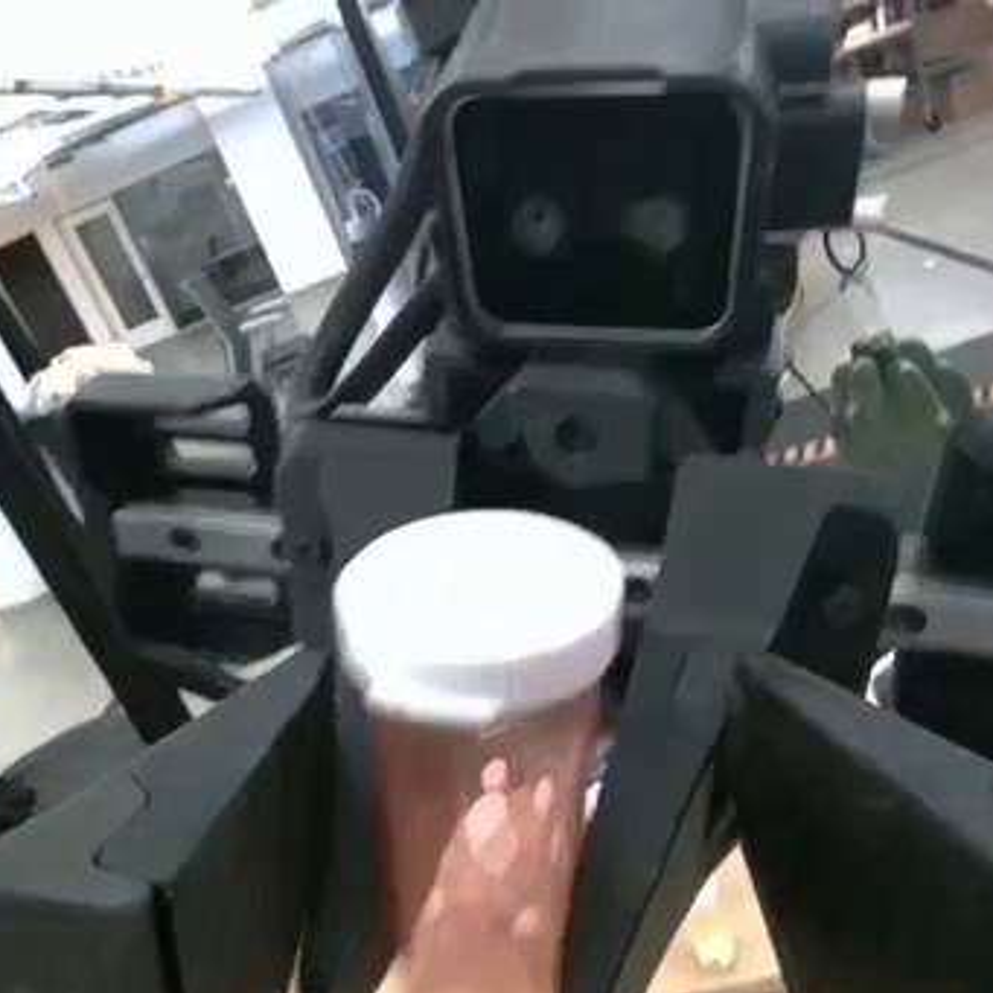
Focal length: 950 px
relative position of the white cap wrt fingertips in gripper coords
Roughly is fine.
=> left 8mm / up 20mm / back 17mm
